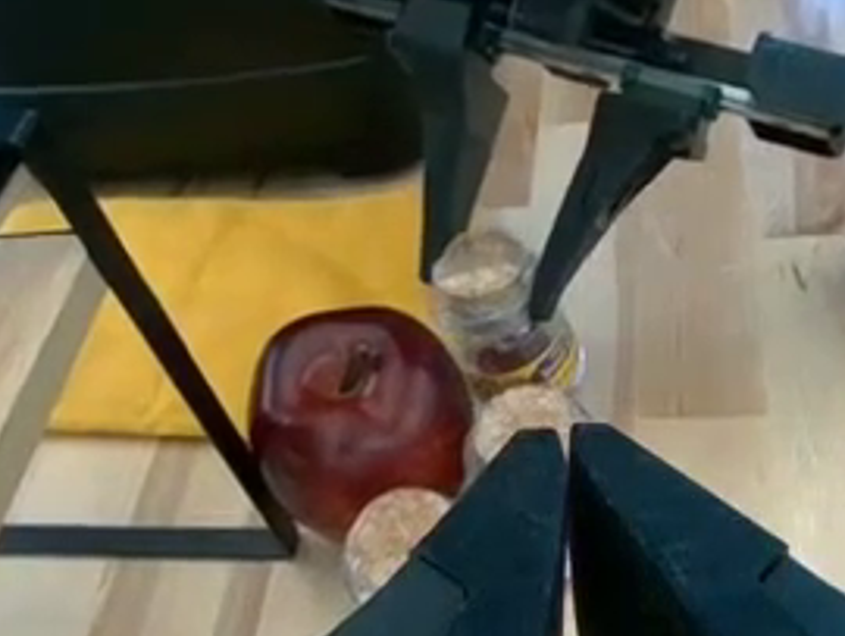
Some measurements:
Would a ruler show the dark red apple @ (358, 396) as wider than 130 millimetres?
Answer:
no
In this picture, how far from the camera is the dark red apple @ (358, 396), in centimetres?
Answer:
28 centimetres
